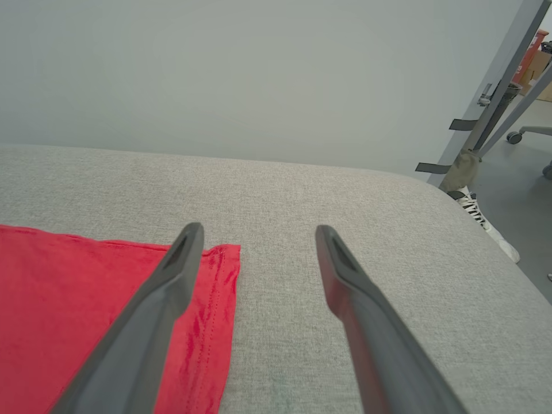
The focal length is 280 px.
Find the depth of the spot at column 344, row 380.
It's about 16.0 cm away.
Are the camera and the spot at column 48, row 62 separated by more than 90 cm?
no
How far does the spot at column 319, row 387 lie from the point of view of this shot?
The camera is 15.5 cm from the spot at column 319, row 387.
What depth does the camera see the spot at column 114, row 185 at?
25.9 cm from the camera.
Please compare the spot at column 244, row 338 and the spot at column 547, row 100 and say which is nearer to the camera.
It looks like the spot at column 244, row 338 is nearer.
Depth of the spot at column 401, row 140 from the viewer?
The spot at column 401, row 140 sits about 51.9 cm away.
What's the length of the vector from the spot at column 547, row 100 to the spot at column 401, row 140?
My estimate is 264.7 cm.
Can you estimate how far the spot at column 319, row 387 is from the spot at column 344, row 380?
Around 1.6 cm, point to point.
